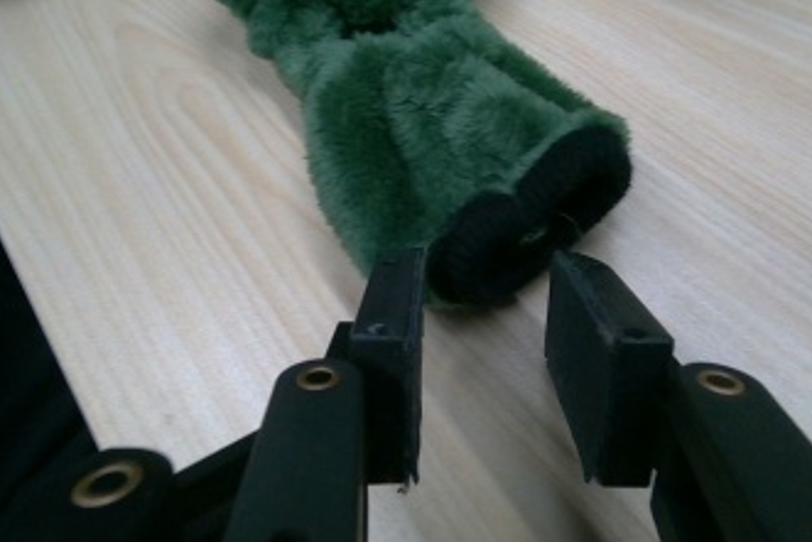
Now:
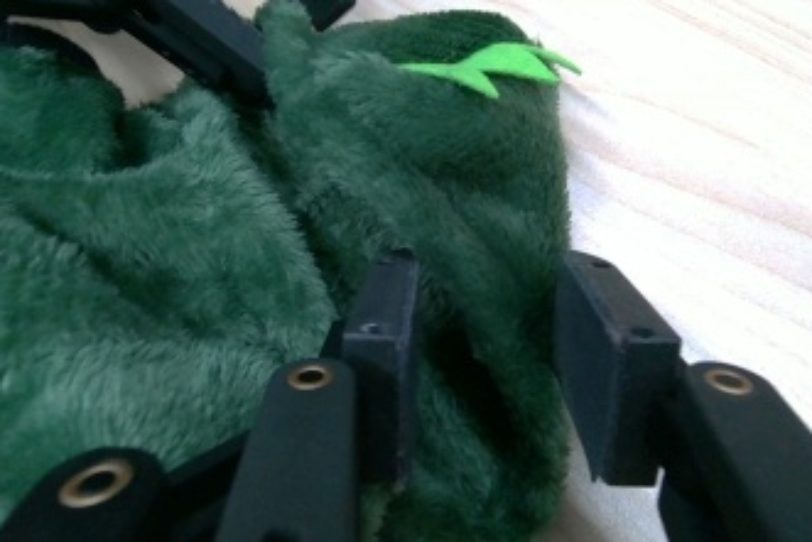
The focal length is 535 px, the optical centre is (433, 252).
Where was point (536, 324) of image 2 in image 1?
moved
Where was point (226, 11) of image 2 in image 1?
out of view
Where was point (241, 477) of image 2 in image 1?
on the gripper
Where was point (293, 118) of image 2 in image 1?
moved
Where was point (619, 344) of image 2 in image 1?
on the gripper
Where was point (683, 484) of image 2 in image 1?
on the gripper
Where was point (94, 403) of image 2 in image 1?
out of view
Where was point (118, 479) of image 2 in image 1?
on the gripper
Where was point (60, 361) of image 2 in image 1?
out of view
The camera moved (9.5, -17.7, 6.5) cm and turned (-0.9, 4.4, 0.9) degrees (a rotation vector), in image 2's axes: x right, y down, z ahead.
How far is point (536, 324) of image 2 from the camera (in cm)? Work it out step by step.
In image 1: it moved, so can't triangulate
Depth by eye ≈ 9.2 cm
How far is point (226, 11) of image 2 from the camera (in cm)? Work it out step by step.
In image 1: out of view, so can't triangulate
Depth by eye ≈ 12.4 cm
